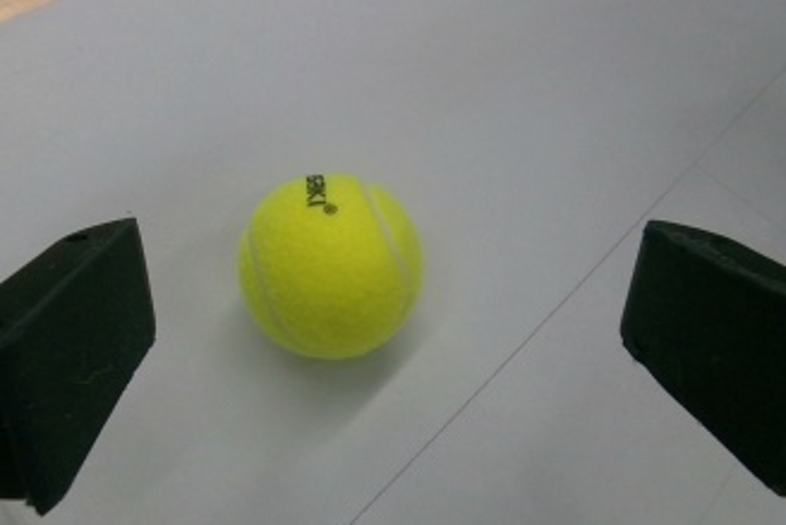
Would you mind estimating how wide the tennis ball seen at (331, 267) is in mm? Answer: about 63 mm
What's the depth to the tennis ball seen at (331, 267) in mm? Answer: about 159 mm
